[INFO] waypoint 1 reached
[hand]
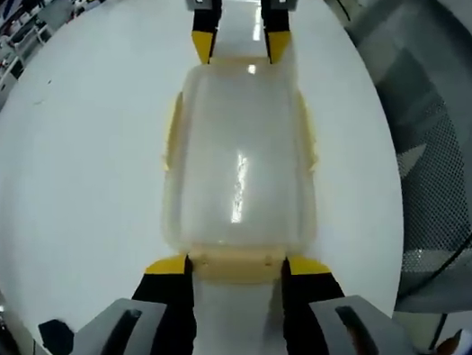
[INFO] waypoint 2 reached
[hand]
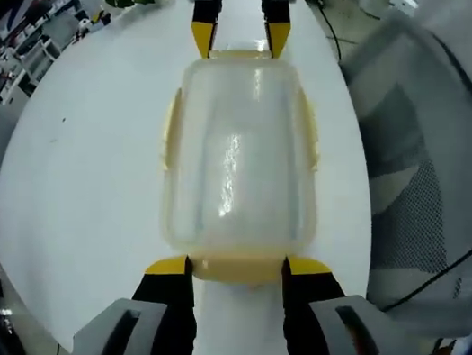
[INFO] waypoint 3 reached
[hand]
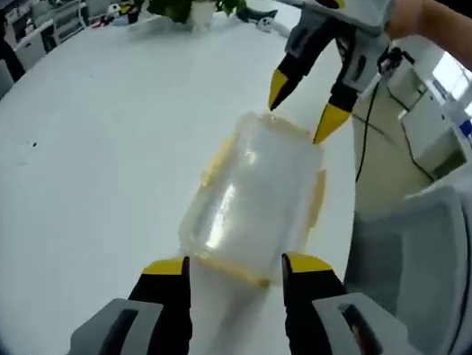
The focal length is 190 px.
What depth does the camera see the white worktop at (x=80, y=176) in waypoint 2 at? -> The white worktop at (x=80, y=176) in waypoint 2 sits about 24.6 centimetres away.
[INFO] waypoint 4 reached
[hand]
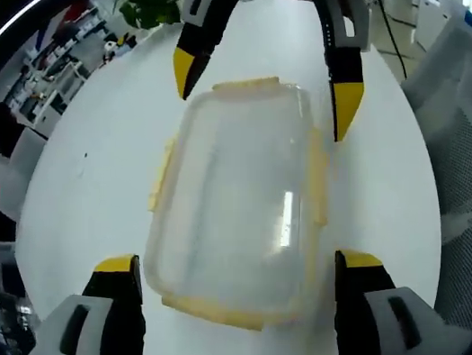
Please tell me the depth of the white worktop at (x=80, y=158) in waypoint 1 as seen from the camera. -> About 16.3 centimetres.
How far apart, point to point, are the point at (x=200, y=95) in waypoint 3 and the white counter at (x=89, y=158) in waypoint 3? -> Estimated: 22.5 centimetres.
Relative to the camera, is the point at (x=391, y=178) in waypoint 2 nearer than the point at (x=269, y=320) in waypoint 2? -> No.
